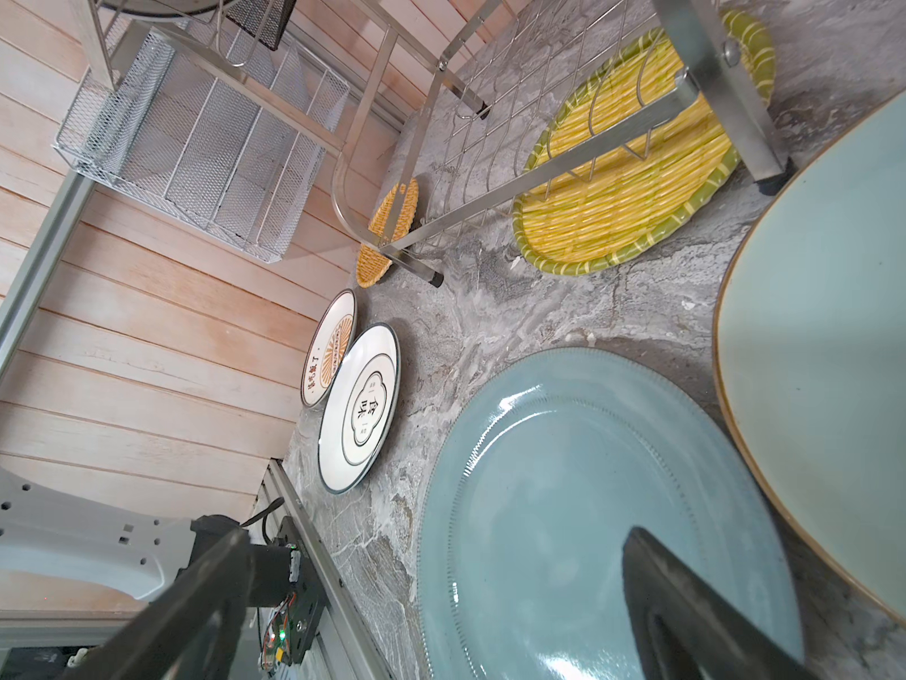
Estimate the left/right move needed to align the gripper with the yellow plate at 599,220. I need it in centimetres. To be in line with the yellow plate at 599,220, the fingertips should slide 11.9cm right.
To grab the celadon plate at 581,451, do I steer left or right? To bring the tool in line with the celadon plate at 581,451, nudge it right.
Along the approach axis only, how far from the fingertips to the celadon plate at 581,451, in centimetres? The axial distance from the jaws to the celadon plate at 581,451 is 10.6cm.
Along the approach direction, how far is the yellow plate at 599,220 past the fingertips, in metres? Looking down the gripper's axis, the fingertips are behind the yellow plate at 599,220 by 0.210m.
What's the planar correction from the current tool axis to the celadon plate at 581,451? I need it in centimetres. To center the celadon plate at 581,451 on the tool axis, the gripper moves 8.7cm right and 7.0cm down.
